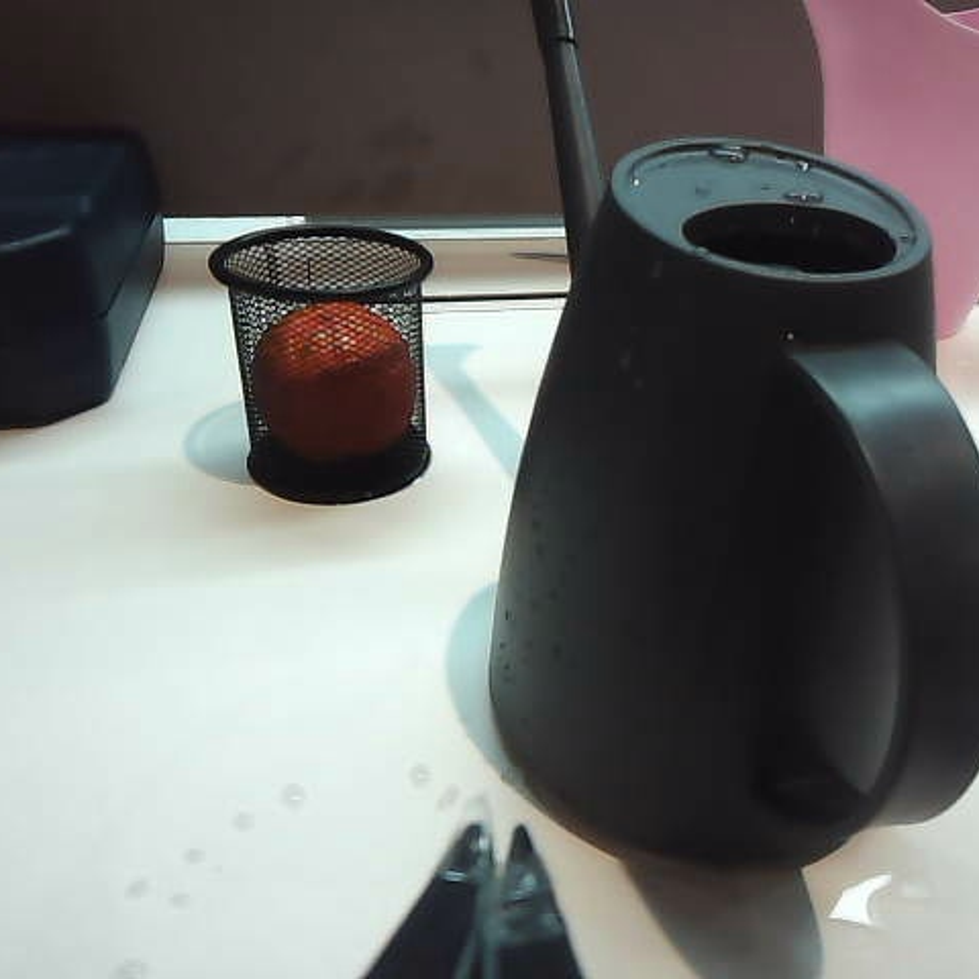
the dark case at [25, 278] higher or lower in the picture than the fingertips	higher
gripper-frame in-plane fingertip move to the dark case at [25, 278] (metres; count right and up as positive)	[-0.241, -0.038]
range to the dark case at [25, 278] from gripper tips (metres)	0.419
